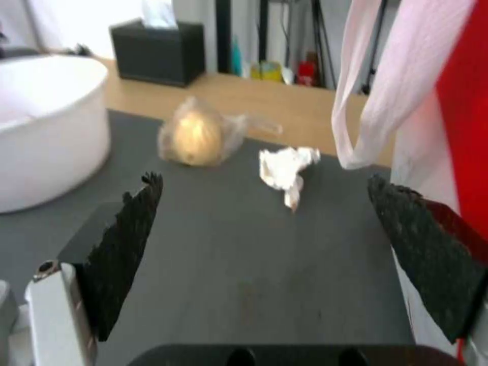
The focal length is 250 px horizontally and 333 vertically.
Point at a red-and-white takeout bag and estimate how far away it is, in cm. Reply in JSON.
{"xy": [457, 101], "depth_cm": 10.8}
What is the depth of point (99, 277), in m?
0.074
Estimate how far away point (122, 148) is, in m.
0.406
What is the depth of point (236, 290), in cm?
24.2
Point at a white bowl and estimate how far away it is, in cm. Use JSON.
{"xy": [46, 127], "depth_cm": 27.6}
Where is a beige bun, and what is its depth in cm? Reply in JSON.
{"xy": [195, 134], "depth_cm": 36.2}
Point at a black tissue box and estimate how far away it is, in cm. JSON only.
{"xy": [158, 51], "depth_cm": 59.2}
